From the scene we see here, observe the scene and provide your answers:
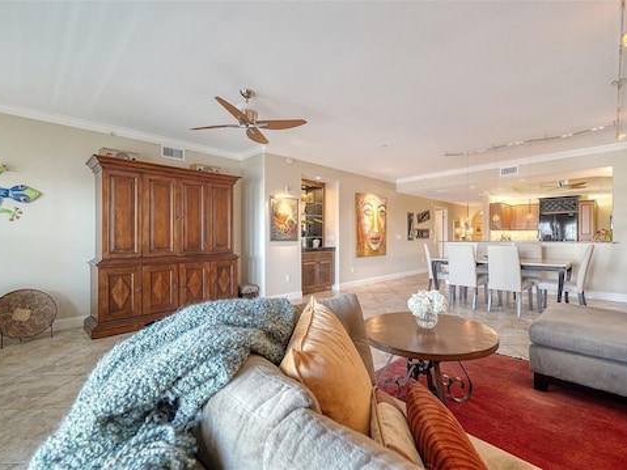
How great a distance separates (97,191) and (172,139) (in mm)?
1260

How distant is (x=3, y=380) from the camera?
2721mm

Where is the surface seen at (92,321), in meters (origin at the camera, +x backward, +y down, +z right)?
(-3.85, 1.00, -2.53)

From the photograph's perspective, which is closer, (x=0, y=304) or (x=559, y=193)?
(x=0, y=304)

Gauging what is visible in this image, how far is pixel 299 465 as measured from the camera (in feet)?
1.58

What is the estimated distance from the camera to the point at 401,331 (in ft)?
6.54

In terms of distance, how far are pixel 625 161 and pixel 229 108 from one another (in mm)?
5825

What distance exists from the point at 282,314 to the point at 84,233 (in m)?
4.06

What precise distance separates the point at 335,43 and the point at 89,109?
3.03m

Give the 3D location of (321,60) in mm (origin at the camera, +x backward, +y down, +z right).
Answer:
(-2520, -1426, 83)

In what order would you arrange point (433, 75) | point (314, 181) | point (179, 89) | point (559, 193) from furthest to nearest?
point (559, 193)
point (314, 181)
point (179, 89)
point (433, 75)

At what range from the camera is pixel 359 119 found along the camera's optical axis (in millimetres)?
3728

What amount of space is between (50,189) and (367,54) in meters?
3.95

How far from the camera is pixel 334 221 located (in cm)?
641

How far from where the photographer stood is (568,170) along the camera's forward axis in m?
4.79

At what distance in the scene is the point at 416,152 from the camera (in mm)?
5107

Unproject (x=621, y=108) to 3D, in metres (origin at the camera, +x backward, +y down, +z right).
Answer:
(-3.10, -1.42, 3.45)

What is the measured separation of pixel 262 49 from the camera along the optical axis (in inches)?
94.6

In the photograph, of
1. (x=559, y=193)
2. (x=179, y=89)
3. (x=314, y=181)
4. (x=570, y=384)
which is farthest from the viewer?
(x=559, y=193)

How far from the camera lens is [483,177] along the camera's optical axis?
5.79 m

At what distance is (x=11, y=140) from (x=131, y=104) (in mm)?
1462

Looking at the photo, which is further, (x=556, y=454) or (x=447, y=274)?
(x=447, y=274)

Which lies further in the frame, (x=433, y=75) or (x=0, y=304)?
(x=0, y=304)
